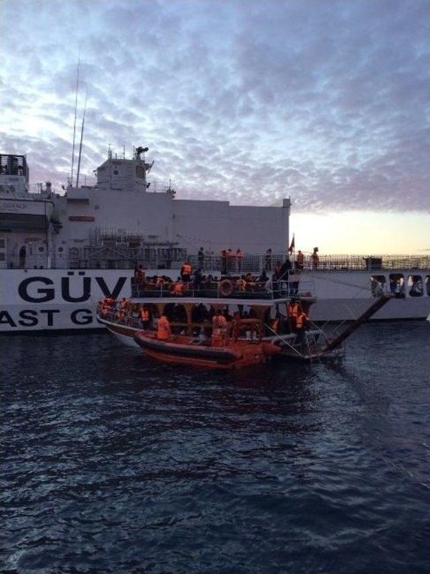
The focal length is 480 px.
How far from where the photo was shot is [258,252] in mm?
43438

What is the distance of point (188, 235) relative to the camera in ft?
137

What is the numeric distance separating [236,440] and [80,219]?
3018cm

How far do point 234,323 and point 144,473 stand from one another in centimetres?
1260

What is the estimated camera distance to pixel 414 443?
490 inches

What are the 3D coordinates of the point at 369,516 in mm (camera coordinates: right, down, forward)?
(2891, 4308, 8938)

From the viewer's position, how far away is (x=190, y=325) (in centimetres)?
2459

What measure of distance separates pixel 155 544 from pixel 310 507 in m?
3.09

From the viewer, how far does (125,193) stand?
4016cm

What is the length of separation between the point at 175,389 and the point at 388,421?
7.75 m

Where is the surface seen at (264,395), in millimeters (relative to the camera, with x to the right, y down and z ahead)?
(1805, 3953, 17422)

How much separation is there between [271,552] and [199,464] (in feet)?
11.7

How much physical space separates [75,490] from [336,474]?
5.67 meters

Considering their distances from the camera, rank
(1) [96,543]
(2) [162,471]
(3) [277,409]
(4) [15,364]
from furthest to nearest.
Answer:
(4) [15,364] → (3) [277,409] → (2) [162,471] → (1) [96,543]

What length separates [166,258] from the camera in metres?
37.7

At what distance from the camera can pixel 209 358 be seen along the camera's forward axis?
2127 cm

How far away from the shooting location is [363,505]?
9320 millimetres

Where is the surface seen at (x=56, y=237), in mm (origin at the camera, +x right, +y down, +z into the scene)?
(-12665, -3926, 38156)

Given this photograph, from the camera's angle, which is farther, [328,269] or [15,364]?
[328,269]

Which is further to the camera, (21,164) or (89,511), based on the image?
(21,164)

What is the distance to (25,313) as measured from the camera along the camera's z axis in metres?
32.0

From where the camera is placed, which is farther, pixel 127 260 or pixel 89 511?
pixel 127 260

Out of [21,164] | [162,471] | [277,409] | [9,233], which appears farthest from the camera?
[21,164]
